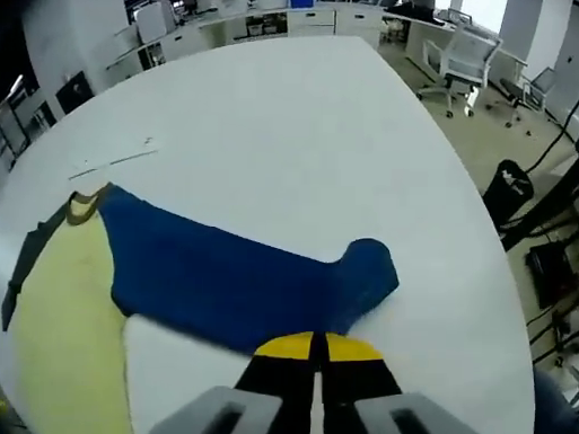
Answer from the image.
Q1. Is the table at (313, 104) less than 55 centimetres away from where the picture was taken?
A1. yep

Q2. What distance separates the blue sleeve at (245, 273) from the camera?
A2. Somewhere near 19.6 centimetres.

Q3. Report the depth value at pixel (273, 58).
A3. Maybe 51.5 centimetres.

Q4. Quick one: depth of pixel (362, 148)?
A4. The camera is 28.1 centimetres from pixel (362, 148).

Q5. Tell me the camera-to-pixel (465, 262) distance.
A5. 18.2 centimetres, roughly.

